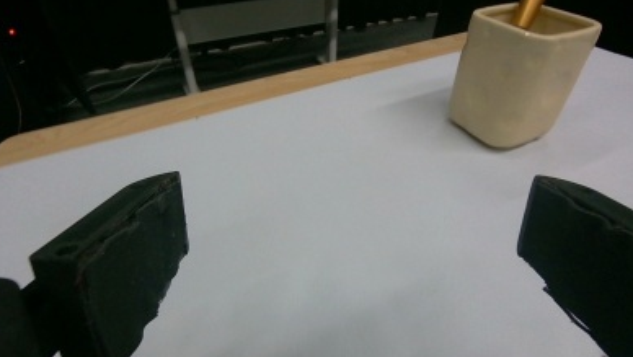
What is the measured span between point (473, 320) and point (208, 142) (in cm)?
27.5

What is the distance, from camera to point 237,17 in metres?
1.64

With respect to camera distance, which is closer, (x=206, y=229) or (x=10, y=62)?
(x=206, y=229)

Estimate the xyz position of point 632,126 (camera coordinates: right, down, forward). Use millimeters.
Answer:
(342, -57, 378)

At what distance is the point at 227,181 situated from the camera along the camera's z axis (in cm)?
30.8

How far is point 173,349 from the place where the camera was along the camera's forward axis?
199mm

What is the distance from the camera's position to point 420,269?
0.787ft

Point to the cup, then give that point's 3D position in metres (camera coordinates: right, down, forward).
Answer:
[522,70], at (0.169, -0.088, 0.285)

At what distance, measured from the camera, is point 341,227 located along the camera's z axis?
0.27 metres

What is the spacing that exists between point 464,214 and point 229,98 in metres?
0.32

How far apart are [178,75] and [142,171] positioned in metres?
1.79

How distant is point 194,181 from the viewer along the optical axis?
1.009 feet

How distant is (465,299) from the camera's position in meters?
0.22

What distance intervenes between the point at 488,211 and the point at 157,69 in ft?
6.81

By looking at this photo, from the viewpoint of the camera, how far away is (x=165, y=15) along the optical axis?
6.303ft

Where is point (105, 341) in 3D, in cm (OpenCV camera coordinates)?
(-3.6, 2.8, 6.1)

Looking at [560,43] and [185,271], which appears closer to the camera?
[185,271]

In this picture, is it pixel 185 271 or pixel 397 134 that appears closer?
pixel 185 271
